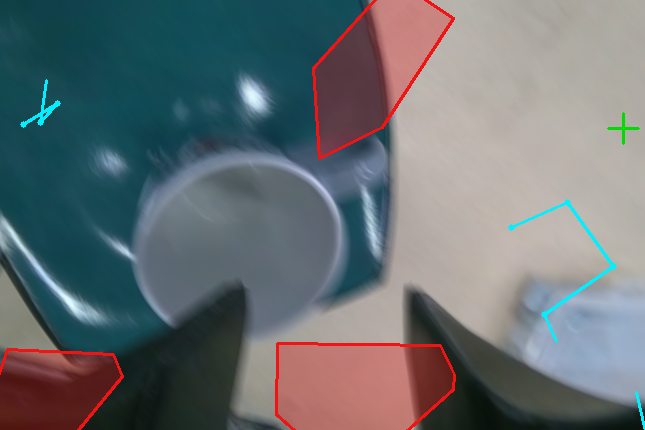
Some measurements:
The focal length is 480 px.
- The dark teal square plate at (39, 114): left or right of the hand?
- Left
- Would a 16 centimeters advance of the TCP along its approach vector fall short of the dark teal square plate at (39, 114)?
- No
